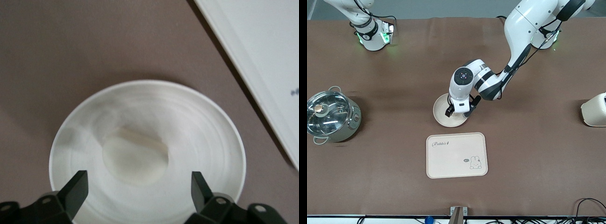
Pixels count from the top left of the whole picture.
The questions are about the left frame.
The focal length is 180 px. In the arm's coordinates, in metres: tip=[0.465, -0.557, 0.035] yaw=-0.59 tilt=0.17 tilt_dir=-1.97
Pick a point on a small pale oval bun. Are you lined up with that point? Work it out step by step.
Small pale oval bun: pixel (135, 156)
Where the gripper would land: (140, 163)
Offset right in the picture: about -0.005 m
Offset up in the picture: about 0.007 m
Picture right, in the arm's axes = (cos(yaw), sin(yaw)) = (cos(-0.59), sin(-0.59)) = (0.831, -0.556)
Picture up, in the arm's axes = (-sin(yaw), cos(yaw)) = (0.556, 0.831)
Move = offset right * picture right + offset up * picture up = -0.005 * (0.831, -0.556) + 0.007 * (0.556, 0.831) = (0.000, 0.009) m
Goal = tip + move = (0.465, -0.557) + (0.000, 0.009) = (0.465, -0.548) m
Length of the move = sqrt(0.000^2 + 0.009^2) = 0.009 m
Lined up (within 0.02 m)? 0.009 < 0.02, so yes
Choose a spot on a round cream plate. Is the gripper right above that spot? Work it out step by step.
Round cream plate: pixel (219, 140)
Where the gripper would land: (140, 163)
Offset right in the picture: about 0.084 m
Offset up in the picture: about 0.025 m
Picture right, in the arm's axes = (cos(yaw), sin(yaw)) = (cos(-0.59), sin(-0.59)) = (0.831, -0.556)
Picture up, in the arm's axes = (-sin(yaw), cos(yaw)) = (0.556, 0.831)
Move = offset right * picture right + offset up * picture up = 0.084 * (0.831, -0.556) + 0.025 * (0.556, 0.831) = (0.084, -0.026) m
Goal = tip + move = (0.465, -0.557) + (0.084, -0.026) = (0.549, -0.583) m
Length of the move = sqrt(0.084^2 + (-0.026)^2) = 0.088 m
Lined up (within 0.02 m)? 0.088 >= 0.02, so no
